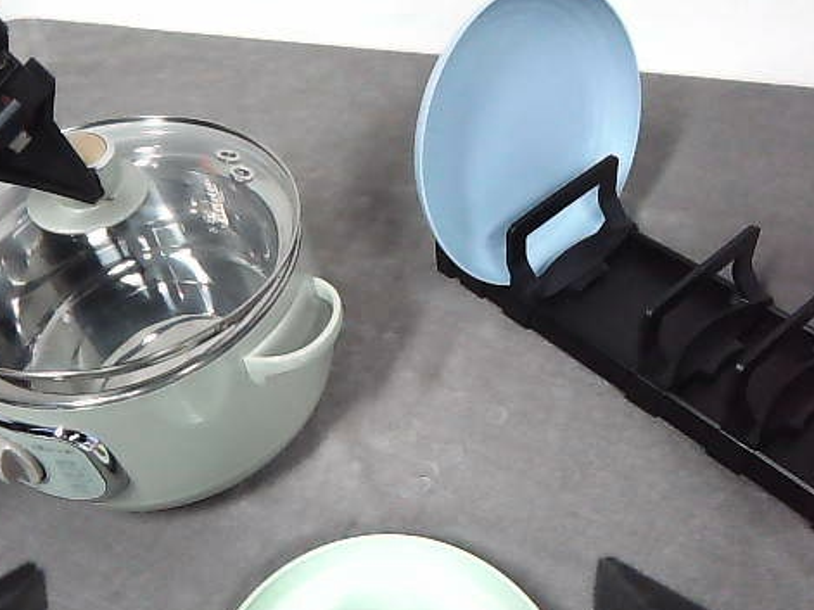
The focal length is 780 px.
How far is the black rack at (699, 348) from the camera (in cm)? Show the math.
True size ≈ 12.8 cm
Edges: (642, 406), (756, 241)
Apparent size = √((756 - 642)² + (406 - 241)²) = 201 px
Distance = focal length × true size / apparent size = 780 × 12.8 / 201 = 49.7 cm
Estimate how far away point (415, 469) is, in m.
0.515
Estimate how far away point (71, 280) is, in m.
0.564
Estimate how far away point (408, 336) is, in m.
0.587
